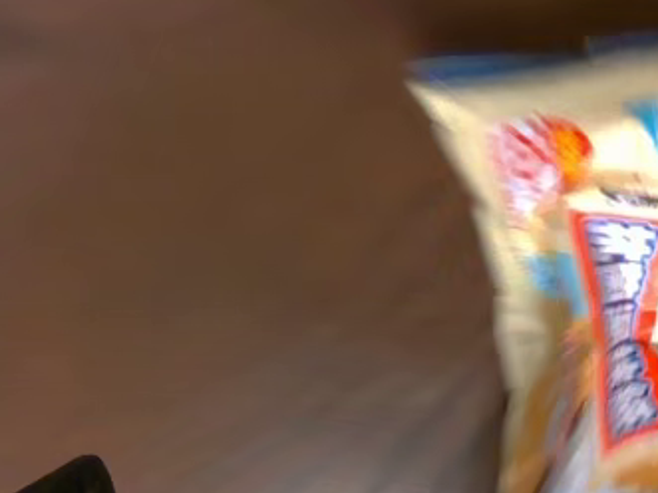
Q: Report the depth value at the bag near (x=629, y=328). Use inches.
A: 8.6in from the camera.
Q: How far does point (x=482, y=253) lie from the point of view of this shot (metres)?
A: Its depth is about 0.255m.
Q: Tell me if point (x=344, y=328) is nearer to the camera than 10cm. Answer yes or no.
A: no
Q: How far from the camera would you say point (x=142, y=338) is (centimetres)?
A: 27.5cm or so.
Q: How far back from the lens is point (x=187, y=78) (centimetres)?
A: I'd estimate 26.8cm.
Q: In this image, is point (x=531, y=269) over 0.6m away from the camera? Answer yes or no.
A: no
